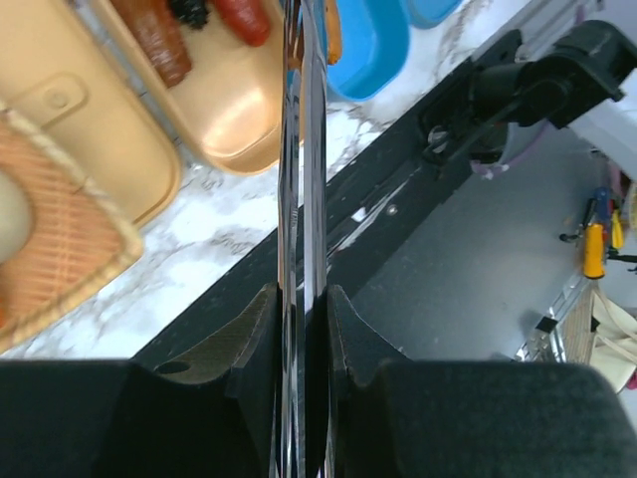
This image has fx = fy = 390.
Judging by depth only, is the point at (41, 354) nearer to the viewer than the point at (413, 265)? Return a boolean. True
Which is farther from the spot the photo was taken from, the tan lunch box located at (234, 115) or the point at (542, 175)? The point at (542, 175).
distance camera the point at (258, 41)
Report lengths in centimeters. Around 27.6 centimetres.
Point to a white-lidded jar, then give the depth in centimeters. Not in this picture.
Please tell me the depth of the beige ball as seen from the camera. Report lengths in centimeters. Around 20.6 centimetres.
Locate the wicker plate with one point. (70, 260)
